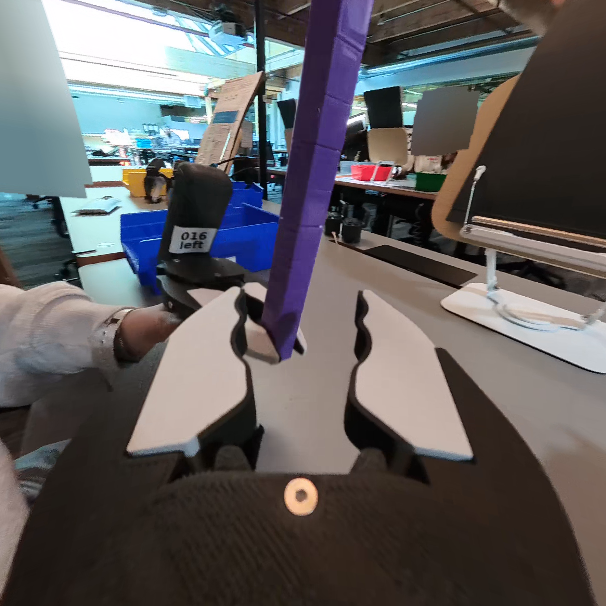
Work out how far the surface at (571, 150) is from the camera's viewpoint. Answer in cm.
About 33.8 centimetres.
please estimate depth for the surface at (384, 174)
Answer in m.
About 2.189 metres.
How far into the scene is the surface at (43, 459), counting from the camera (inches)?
About 12.2 inches.
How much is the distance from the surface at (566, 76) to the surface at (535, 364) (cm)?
About 37.0 centimetres.
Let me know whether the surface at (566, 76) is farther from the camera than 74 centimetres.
No.
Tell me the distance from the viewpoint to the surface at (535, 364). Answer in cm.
About 36.0 centimetres.
